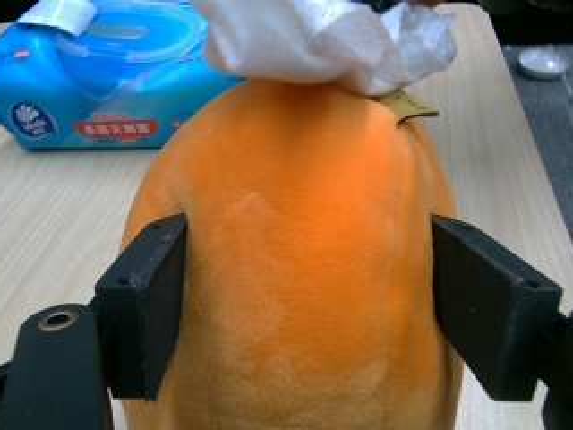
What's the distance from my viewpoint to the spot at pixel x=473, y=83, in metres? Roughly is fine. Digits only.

0.30

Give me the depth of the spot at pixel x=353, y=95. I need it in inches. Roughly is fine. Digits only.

4

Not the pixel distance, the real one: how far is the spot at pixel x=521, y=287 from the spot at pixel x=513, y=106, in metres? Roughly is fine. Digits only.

0.26

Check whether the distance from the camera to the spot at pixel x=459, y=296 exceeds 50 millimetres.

Yes

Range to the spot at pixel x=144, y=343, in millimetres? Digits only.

68

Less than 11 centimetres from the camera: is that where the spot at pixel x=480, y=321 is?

Yes

